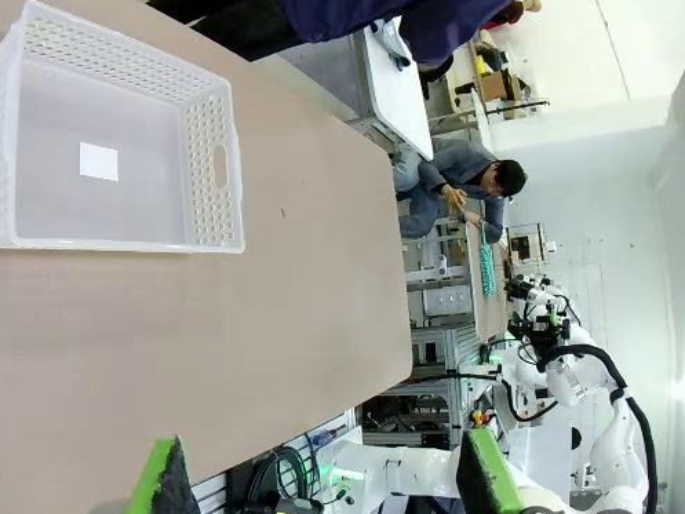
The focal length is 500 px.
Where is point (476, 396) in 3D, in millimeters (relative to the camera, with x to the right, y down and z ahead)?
(697, 707, 2448)

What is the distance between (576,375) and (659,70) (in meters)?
3.718

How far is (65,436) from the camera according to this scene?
15.04 inches

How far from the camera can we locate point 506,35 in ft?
13.278

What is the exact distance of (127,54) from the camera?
44.3 centimetres

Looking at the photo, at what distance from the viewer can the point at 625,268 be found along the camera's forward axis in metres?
4.079

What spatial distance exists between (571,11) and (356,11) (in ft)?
12.417

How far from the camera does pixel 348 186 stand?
101.5cm

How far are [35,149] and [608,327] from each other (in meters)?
4.713

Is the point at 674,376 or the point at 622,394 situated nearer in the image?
the point at 622,394

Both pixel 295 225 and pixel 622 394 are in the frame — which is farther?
pixel 622 394

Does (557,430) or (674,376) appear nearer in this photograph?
(557,430)

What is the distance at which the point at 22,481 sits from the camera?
1.084 ft

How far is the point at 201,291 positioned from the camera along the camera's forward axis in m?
0.584

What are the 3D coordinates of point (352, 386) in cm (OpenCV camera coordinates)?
(2.0, 24.2, 91.4)

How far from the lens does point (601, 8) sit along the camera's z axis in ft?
11.959

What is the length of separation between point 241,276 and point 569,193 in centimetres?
430.6

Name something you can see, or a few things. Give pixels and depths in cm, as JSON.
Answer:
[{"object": "basket", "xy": [117, 148], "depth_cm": 49.0}]
